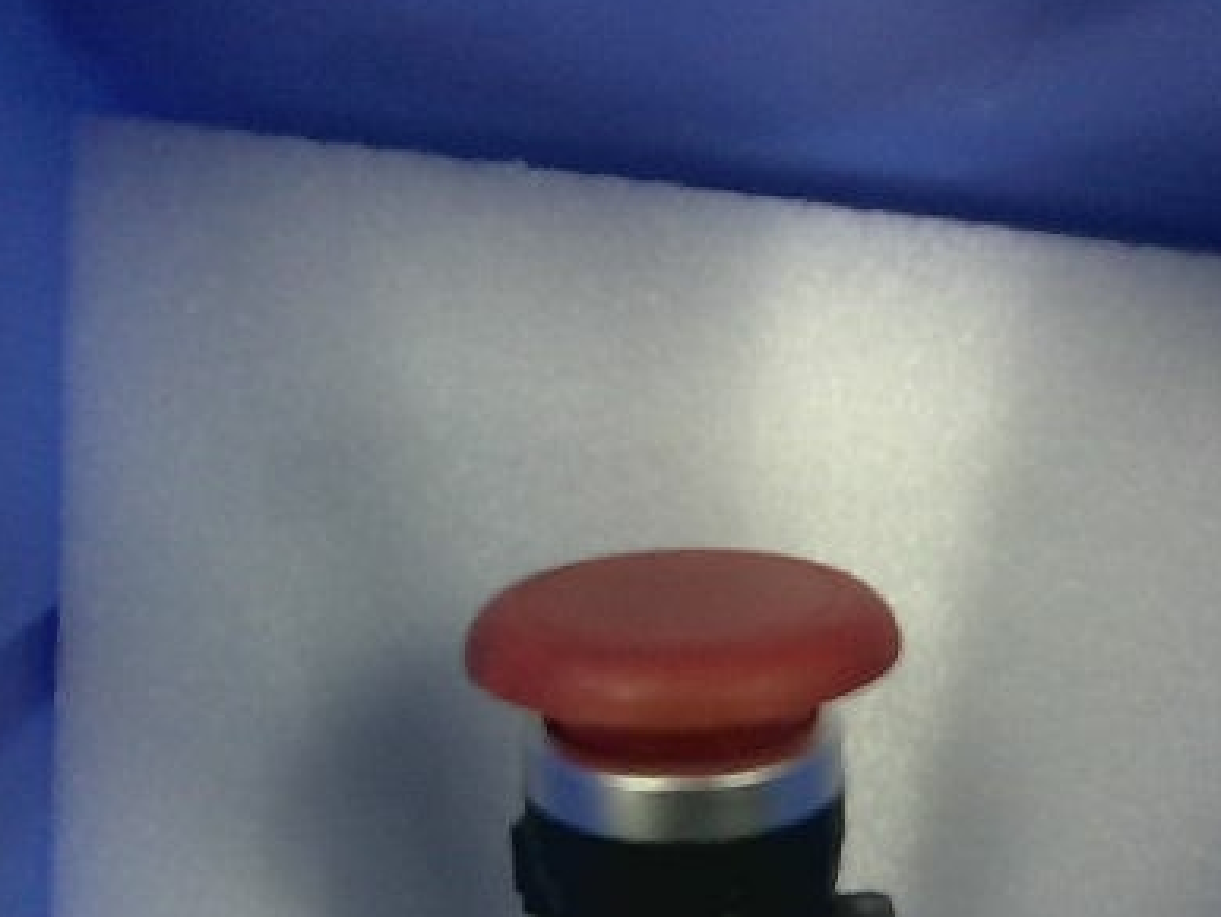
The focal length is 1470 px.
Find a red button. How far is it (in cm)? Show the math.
Position in the image: (659, 659)
Edges: (469, 659), (893, 659)
Size in pixels = 893 - 469 = 424 px
True size ≈ 4.0 cm
Depth = focal length × true size / size in pixels = 1470 × 4.0 / 424 = 13.9 cm
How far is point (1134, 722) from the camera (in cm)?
16.0
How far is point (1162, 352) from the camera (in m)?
0.151
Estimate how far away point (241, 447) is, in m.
0.156
